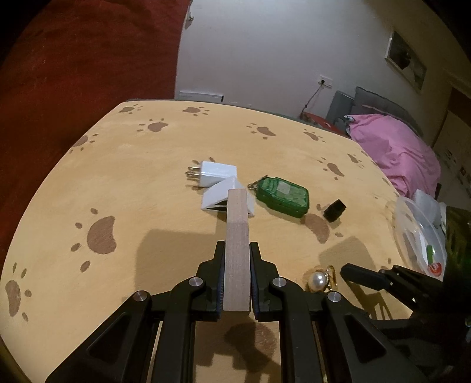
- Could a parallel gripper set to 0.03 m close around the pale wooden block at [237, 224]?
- Yes.
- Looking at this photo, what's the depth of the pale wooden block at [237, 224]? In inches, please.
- Roughly 4.8 in.
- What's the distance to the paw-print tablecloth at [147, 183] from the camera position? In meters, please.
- Roughly 0.201 m.
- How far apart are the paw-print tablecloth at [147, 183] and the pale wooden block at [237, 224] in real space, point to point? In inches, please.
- Roughly 5.5 in.
